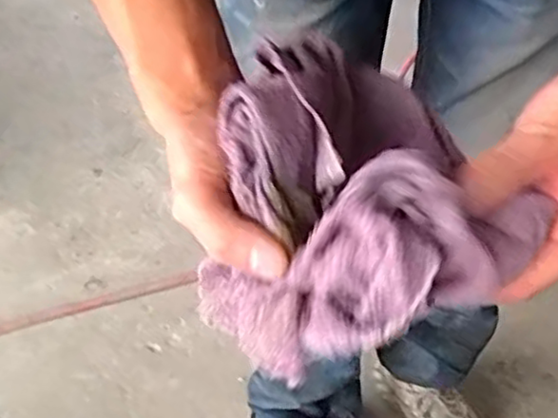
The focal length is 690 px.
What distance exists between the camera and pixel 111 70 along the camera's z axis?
5.359 feet

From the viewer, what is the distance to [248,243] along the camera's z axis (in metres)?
0.29

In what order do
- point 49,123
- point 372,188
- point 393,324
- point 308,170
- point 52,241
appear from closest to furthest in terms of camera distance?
point 393,324 → point 372,188 → point 308,170 → point 52,241 → point 49,123

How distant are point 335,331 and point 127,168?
119.2 centimetres

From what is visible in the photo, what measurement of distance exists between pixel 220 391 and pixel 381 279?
2.671 ft

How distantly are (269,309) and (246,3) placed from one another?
341 mm

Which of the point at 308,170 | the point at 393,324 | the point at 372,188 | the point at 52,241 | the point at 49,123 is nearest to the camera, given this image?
the point at 393,324

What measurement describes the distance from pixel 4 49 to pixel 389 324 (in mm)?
1700

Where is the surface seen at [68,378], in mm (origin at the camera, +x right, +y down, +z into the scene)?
(-317, 256, 1045)

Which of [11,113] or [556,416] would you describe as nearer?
[556,416]

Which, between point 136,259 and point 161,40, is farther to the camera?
point 136,259

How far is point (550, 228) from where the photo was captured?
0.945 ft

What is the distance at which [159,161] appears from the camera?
1426 mm

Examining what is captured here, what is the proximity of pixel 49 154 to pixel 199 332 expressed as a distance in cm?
62.8

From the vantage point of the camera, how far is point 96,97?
1576 millimetres

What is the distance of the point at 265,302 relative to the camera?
0.30 m

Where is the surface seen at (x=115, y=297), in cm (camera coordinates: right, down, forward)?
(-27.6, 15.0, 116.6)

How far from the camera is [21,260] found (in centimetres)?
122.1

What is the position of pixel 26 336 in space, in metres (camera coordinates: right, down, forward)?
(-0.400, 0.202, 1.095)

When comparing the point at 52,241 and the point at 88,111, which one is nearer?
the point at 52,241

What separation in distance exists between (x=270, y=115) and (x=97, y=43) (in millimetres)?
1569

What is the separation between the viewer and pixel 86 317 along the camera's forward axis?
112.6 centimetres

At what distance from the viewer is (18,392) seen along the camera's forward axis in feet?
3.38
